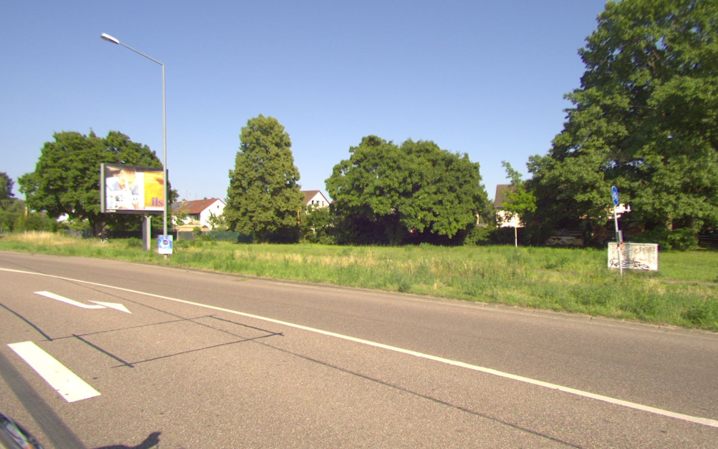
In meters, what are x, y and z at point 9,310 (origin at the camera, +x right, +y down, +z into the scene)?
(-6.83, 1.63, 8.56)

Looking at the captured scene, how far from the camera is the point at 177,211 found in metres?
55.5

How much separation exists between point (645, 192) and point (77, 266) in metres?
33.5

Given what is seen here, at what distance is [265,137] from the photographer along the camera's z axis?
167 feet

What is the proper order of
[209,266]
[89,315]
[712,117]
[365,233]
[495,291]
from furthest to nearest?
[365,233]
[712,117]
[209,266]
[495,291]
[89,315]

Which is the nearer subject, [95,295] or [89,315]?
[89,315]

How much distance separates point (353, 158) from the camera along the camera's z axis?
4675cm

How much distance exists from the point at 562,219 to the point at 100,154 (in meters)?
55.6

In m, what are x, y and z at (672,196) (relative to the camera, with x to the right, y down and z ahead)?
(19.86, -1.75, 27.02)

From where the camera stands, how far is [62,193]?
55102mm

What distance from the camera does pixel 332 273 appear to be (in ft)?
44.8

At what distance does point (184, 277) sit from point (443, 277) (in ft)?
30.1

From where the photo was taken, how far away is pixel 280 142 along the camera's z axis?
172 feet

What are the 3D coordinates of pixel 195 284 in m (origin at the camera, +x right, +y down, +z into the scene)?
(-4.97, 1.79, 13.22)

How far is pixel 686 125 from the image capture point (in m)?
30.1

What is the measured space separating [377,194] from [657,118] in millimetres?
20796

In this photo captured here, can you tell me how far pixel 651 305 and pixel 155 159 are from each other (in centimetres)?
6588

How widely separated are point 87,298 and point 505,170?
31477mm

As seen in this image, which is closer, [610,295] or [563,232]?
[610,295]

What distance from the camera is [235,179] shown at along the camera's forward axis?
4811 centimetres

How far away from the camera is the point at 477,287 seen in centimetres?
1062

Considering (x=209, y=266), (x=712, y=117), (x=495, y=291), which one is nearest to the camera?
(x=495, y=291)
